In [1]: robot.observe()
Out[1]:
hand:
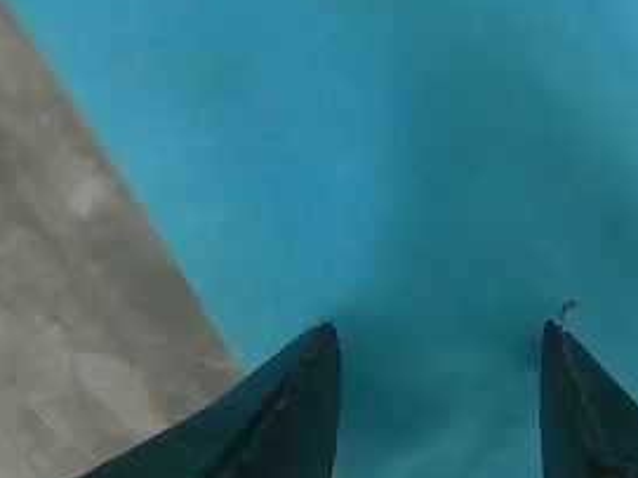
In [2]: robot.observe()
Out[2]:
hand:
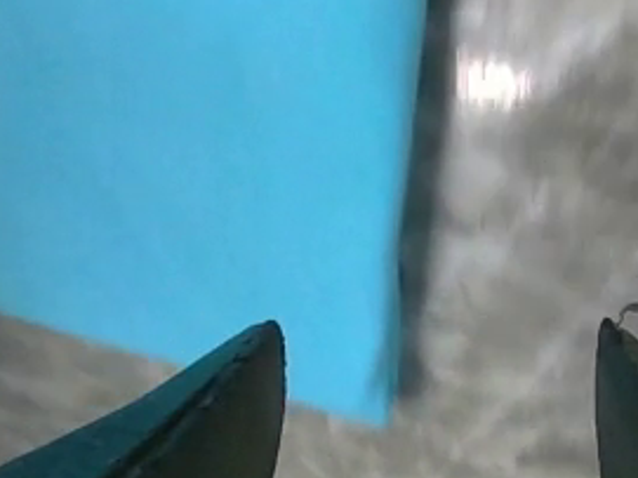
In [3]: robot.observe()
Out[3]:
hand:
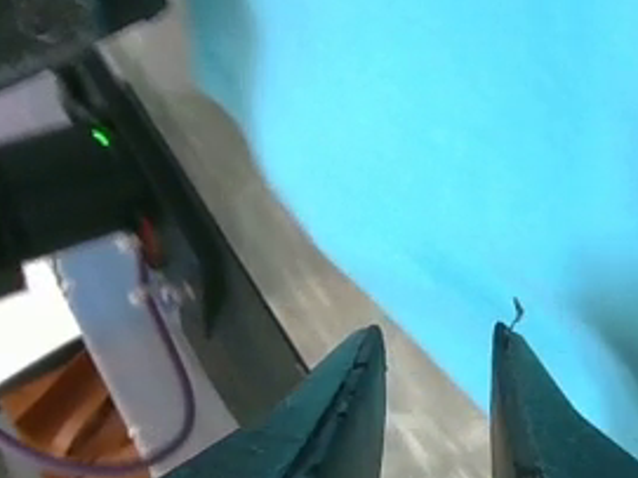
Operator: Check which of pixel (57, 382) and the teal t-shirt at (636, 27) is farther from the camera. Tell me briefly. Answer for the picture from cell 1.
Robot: The farther one is pixel (57, 382).
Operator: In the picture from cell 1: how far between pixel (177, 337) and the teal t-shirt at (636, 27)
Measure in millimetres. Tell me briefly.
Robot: That's roughly 93 millimeters.
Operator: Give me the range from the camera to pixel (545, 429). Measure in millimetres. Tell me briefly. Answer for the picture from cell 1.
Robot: Its depth is about 138 millimeters.
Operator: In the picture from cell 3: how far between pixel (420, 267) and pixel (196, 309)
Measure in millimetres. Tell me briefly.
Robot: Roughly 288 millimeters.
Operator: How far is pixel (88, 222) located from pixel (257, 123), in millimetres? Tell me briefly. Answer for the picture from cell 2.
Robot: Roughly 60 millimeters in a straight line.
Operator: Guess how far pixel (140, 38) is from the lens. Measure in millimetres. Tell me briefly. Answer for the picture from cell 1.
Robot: That's 151 millimeters.
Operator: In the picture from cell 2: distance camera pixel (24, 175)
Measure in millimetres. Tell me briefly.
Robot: Roughly 241 millimeters from the viewpoint.
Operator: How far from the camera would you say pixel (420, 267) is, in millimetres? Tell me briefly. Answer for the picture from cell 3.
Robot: 202 millimeters from the camera.
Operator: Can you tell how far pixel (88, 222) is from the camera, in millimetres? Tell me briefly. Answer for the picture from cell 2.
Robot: The depth is 236 millimeters.
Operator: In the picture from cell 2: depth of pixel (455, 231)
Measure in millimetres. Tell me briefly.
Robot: About 202 millimeters from the camera.
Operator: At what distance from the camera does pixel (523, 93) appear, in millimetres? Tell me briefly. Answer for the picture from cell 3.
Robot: It's roughly 149 millimeters from the lens.
